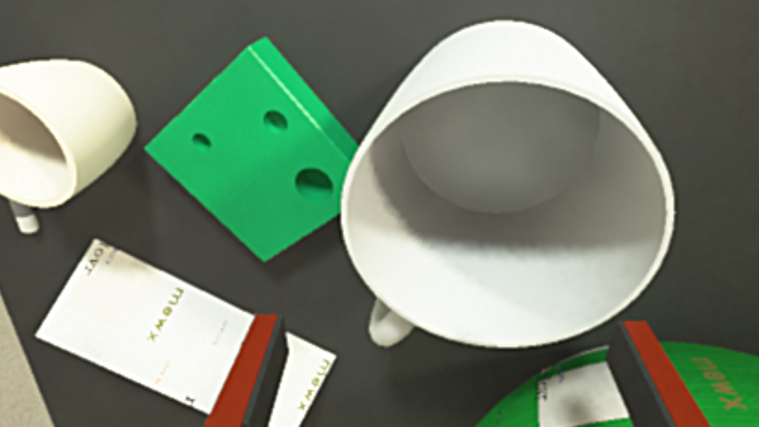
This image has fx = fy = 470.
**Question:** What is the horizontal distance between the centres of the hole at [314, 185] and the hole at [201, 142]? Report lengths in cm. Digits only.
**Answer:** 5

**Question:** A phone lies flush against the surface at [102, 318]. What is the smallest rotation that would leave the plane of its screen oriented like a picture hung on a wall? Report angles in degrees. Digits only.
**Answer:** 50

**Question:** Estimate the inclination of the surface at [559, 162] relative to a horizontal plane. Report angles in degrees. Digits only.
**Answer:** 0

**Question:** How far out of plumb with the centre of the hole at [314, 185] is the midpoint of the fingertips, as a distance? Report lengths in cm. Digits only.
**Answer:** 7

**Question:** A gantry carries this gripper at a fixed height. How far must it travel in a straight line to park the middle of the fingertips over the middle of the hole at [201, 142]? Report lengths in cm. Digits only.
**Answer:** 11

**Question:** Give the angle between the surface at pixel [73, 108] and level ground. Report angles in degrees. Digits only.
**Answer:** 88

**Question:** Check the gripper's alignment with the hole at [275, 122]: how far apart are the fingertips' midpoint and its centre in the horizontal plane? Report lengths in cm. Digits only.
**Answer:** 8

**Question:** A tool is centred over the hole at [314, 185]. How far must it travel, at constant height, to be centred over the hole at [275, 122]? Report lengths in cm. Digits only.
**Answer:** 3

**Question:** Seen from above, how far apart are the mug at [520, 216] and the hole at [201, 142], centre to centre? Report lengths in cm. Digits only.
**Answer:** 12

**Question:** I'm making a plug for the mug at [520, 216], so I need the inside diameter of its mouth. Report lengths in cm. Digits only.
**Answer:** 8

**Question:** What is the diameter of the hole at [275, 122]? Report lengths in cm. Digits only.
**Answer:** 1

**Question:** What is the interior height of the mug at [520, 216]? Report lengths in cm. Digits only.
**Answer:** 7

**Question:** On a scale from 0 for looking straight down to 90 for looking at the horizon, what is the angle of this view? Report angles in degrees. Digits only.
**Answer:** 35

